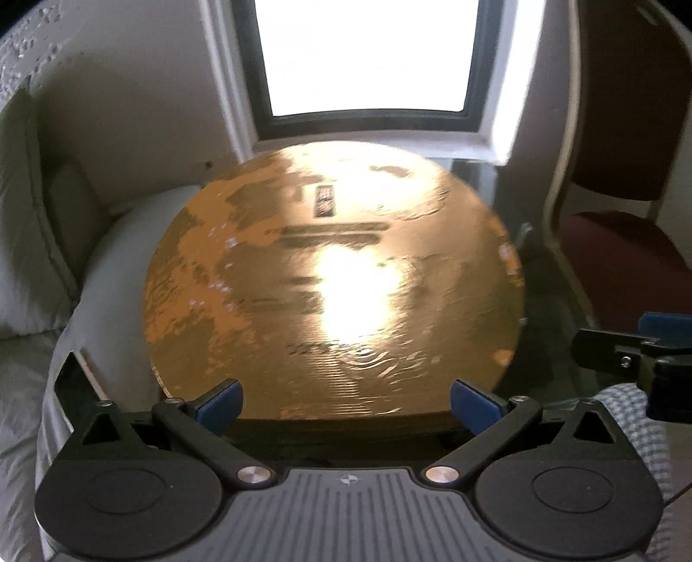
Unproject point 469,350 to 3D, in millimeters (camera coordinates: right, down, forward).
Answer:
(88, 34, 227)

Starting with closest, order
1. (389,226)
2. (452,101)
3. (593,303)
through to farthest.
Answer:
(389,226), (593,303), (452,101)

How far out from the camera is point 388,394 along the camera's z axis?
0.705ft

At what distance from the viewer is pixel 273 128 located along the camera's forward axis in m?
0.58

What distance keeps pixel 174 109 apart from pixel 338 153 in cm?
33.8

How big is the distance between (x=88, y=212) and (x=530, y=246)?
2.755 ft

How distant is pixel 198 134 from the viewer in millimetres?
464

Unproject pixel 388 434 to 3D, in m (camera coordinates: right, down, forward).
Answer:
(0.028, 0.097, 0.226)

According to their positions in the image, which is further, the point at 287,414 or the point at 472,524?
the point at 287,414

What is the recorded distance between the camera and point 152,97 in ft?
1.26

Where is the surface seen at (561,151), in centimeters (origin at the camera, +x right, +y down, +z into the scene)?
(37.8, -27.6, 44.2)

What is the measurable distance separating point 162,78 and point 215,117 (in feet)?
0.41

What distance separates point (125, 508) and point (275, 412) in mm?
176

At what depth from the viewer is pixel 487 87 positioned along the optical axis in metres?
0.52

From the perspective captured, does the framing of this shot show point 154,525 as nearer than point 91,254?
Yes

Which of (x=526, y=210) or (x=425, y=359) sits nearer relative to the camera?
(x=425, y=359)

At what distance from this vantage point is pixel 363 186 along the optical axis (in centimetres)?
31.3

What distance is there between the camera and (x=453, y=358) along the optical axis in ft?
0.74

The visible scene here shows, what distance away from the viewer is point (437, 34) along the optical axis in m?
0.44

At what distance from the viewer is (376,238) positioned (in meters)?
0.28

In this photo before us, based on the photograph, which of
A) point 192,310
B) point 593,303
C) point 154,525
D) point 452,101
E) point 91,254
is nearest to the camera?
point 154,525

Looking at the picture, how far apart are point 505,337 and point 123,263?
501 millimetres

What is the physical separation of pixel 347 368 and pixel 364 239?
116 millimetres
